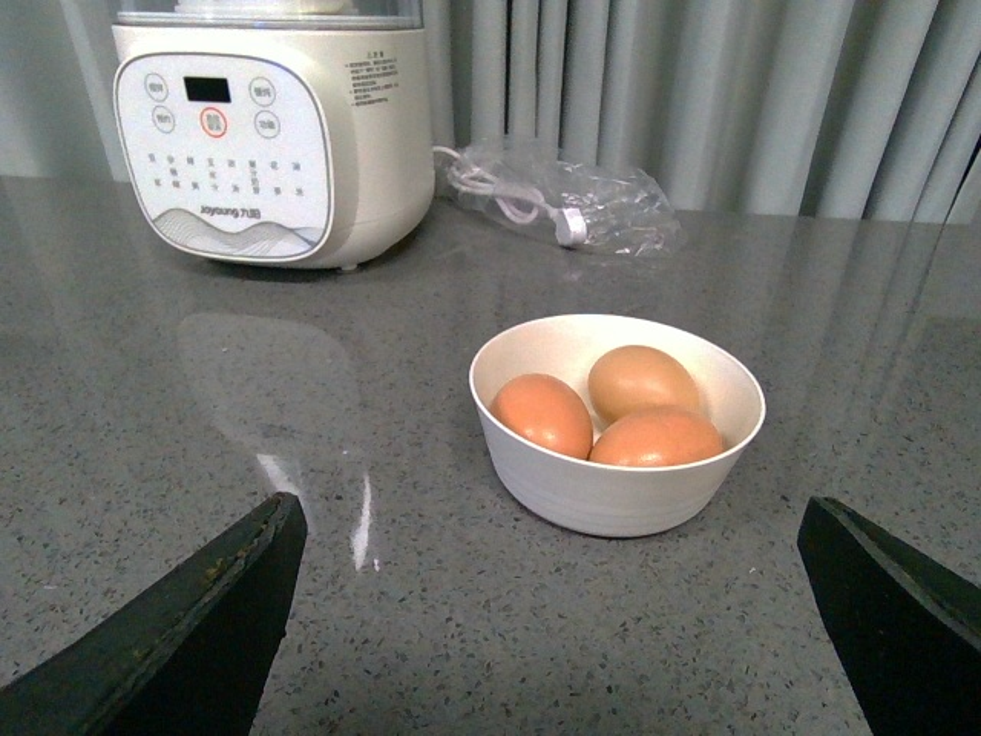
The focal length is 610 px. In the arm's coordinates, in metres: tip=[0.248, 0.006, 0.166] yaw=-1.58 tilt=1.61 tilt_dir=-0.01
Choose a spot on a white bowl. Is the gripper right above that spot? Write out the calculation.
White bowl: at (613, 500)
Spot straight below the gripper: below the image
Gap right in the image ≈ 0.033 m
Gap up in the image ≈ 0.091 m
Image right, in the arm's axes = (cos(yaw), sin(yaw)) = (cos(-1.58), sin(-1.58)) = (-0.009, -1.000)
Image up, in the arm's axes = (-sin(yaw), cos(yaw)) = (1.000, -0.009)
Move = gap right · image right + gap up · image up = 0.033 · (-0.009, -1.000) + 0.091 · (1.000, -0.009) = (0.091, -0.034) m
Goal = tip + move = (0.248, 0.006) + (0.091, -0.034) = (0.339, -0.028) m
Length of the move = √(0.091² + (-0.034)²) = 0.097 m
Lined up (within 0.02 m)? 0.097 ≥ 0.02, so no
